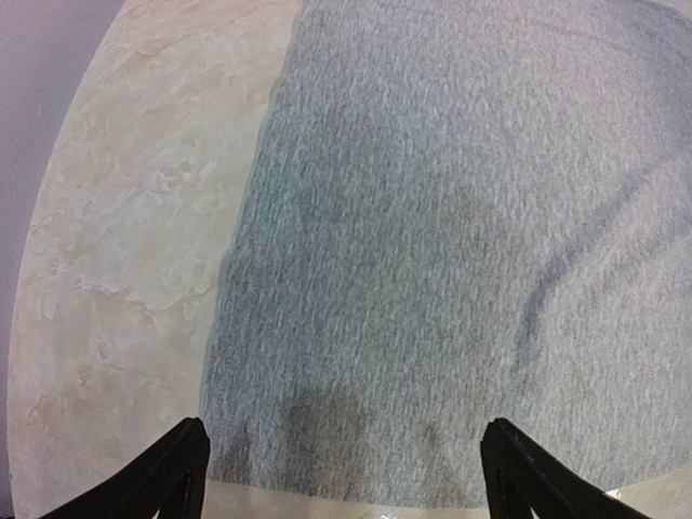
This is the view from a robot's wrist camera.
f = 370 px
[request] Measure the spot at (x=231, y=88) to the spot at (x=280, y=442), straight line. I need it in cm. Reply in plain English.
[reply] Just about 21.3 cm.
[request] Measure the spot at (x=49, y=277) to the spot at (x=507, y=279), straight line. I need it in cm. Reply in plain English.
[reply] Just about 28.2 cm.
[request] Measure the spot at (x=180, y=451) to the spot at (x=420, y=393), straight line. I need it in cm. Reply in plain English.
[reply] Just about 11.6 cm.
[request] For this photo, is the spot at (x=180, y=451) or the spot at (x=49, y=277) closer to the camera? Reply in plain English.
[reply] It looks like the spot at (x=180, y=451) is nearer.
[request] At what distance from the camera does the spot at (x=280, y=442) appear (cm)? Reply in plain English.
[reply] About 16.0 cm.
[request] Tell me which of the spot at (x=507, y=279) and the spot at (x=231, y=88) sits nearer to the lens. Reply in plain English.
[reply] The spot at (x=507, y=279) is nearer the lens.
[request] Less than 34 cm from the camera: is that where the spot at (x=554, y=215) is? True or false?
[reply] true
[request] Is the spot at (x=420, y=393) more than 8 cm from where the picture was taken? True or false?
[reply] true
